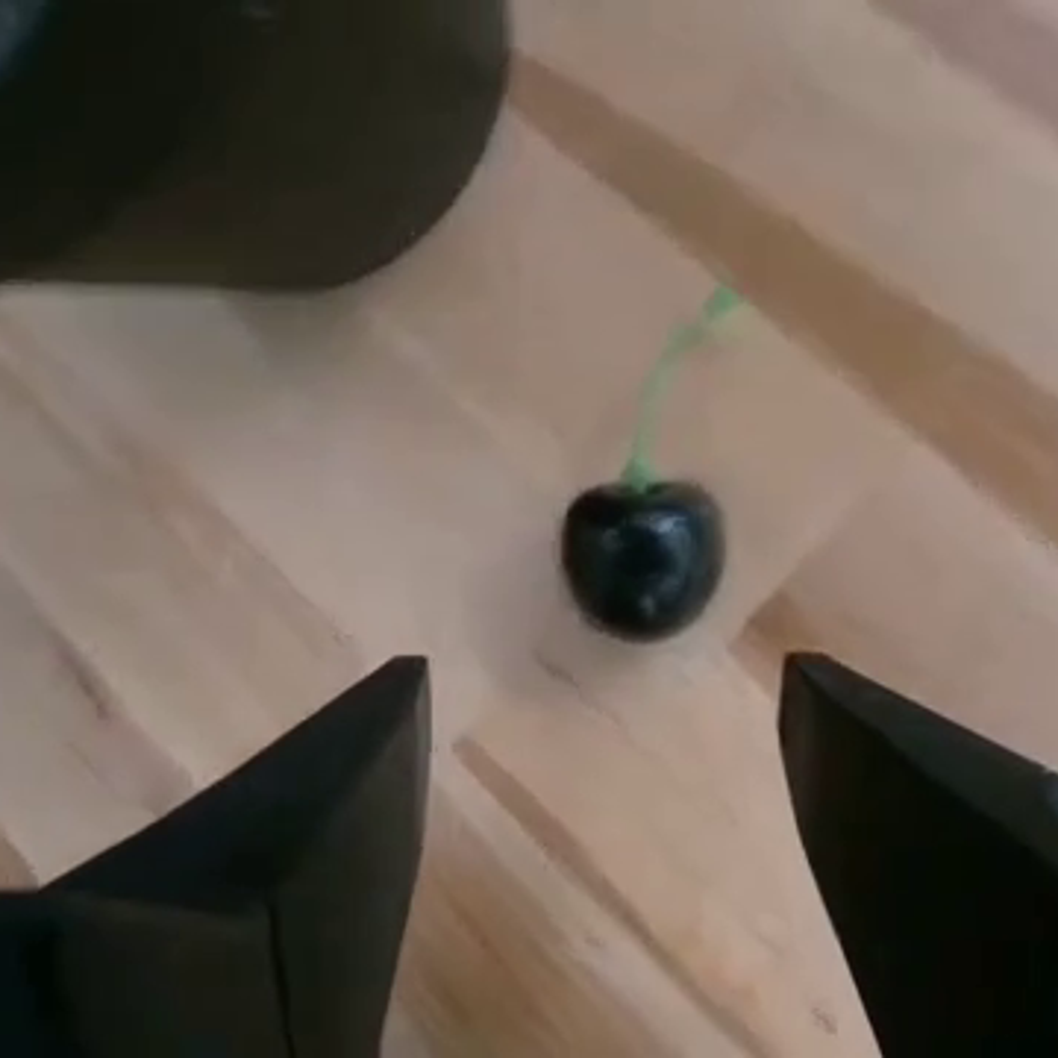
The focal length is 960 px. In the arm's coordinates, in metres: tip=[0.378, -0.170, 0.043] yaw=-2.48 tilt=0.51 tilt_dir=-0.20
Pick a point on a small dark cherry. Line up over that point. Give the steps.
Small dark cherry: pixel (642, 553)
Going straight down, the gripper lands at: (695, 651)
Error right in the picture ~ -0.003 m
Error up in the picture ~ 0.015 m
Picture right, in the arm's axes = (cos(yaw), sin(yaw)) = (cos(-2.48), sin(-2.48)) = (-0.789, -0.614)
Picture up, in the arm's axes = (-sin(yaw), cos(yaw)) = (0.614, -0.789)
Move = error right * picture right + error up * picture up = -0.003 * (-0.789, -0.614) + 0.015 * (0.614, -0.789) = (0.012, -0.010) m
Target = tip + move = (0.378, -0.170) + (0.012, -0.010) = (0.390, -0.180) m
Distance to move = sqrt(0.012**2 + (-0.010)**2) = 0.016 m
Lined up to begin with (within 0.02 m)? 0.016 < 0.02, so yes
